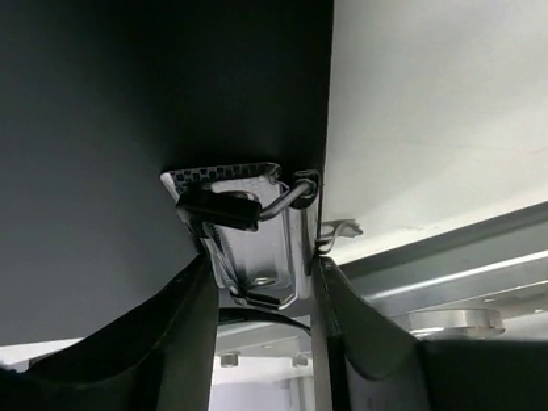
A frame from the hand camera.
Operator: How far does pixel (298,227) lie from the point of view of this shot? In m, please. Leave out the unit.
Robot: 0.128
Operator: How far does pixel (234,108) lie from the point of view of this shot? In m, please. Leave out the unit.
Robot: 0.090
Operator: How far does pixel (319,25) lie from the point of view of this shot? In m, please. Leave out the unit.
Robot: 0.070
Operator: How far does pixel (200,15) lie from the point of view of this shot? In m, please. Leave out the unit.
Robot: 0.070
Operator: How far does pixel (155,131) lie from the point of view of this shot? In m, please. Leave out the unit.
Robot: 0.096
Operator: How far does pixel (500,280) lie from the point of view of this shot? In m, please. Leave out the unit.
Robot: 0.184
Operator: depth from camera for pixel (331,368)
In m, please. Leave out the unit.
Robot: 0.073
Operator: how far apart pixel (234,108) and pixel (200,15)
In m, please. Leave out the unit.
Robot: 0.022
